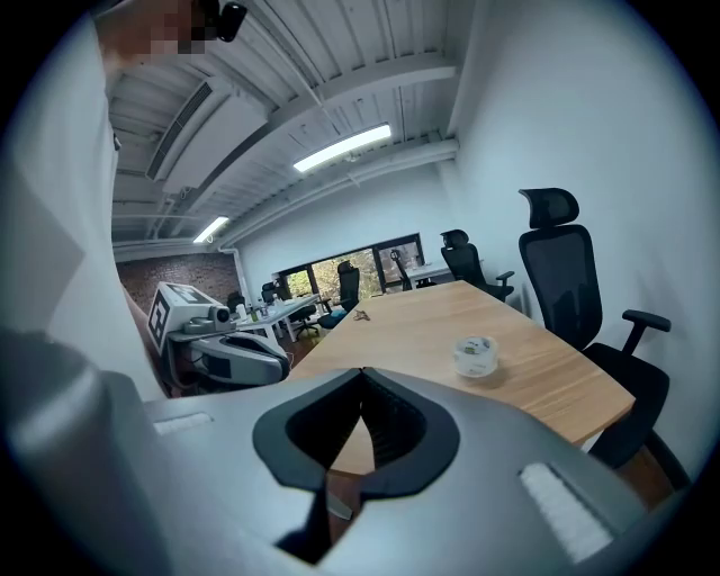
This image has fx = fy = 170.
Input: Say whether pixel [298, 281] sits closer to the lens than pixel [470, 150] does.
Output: No.
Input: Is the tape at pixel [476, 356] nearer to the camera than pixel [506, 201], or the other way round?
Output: The tape at pixel [476, 356].
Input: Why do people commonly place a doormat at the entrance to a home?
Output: A doormat allows people to wipe dirt and moisture from their shoes before entering.
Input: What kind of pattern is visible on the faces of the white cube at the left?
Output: Black-and-white square marker pattern
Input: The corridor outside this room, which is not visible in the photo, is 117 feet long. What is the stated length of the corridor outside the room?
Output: 117 feet
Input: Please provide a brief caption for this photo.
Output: Gripper facing an office table
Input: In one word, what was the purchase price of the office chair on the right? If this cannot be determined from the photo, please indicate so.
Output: Unknown
